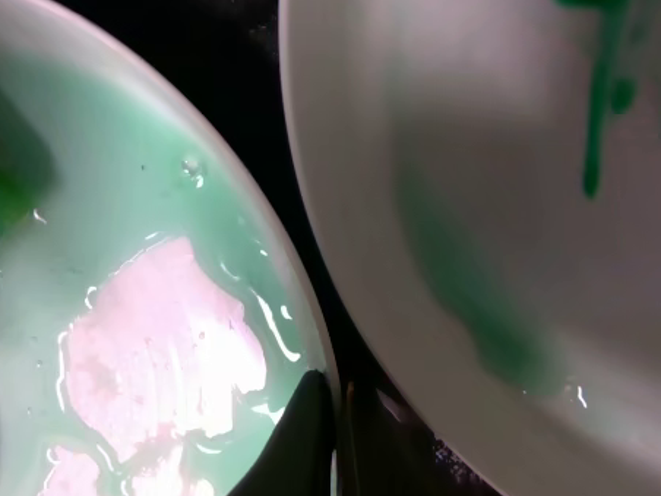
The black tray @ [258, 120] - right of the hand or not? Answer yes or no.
No
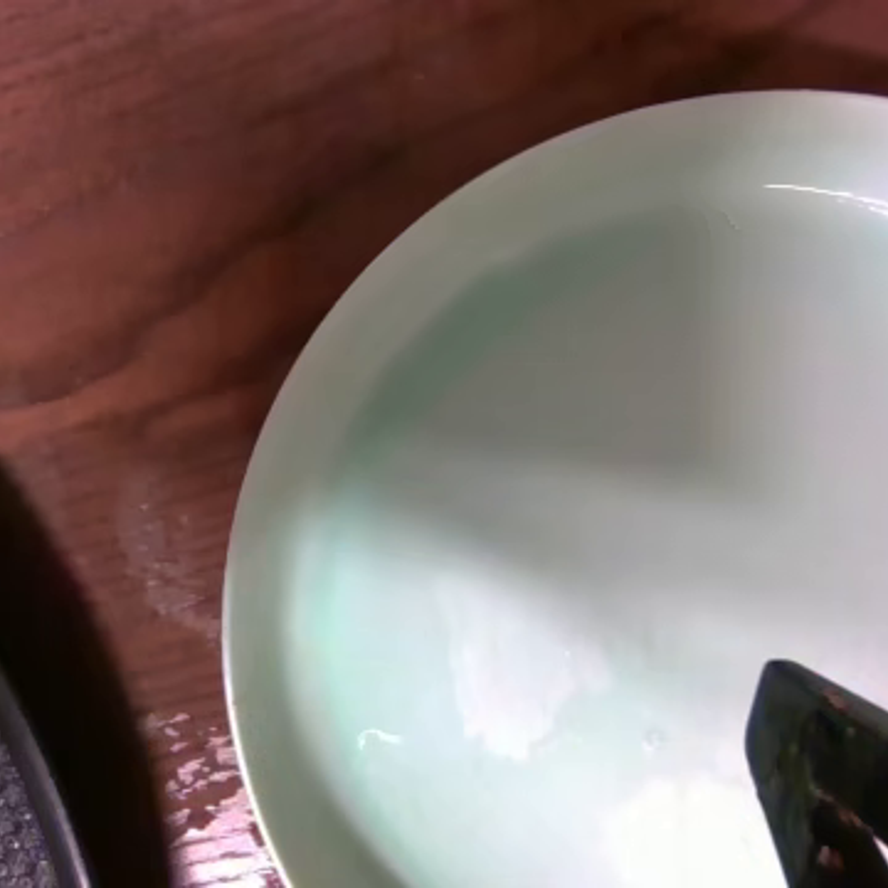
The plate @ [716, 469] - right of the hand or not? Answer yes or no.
Yes
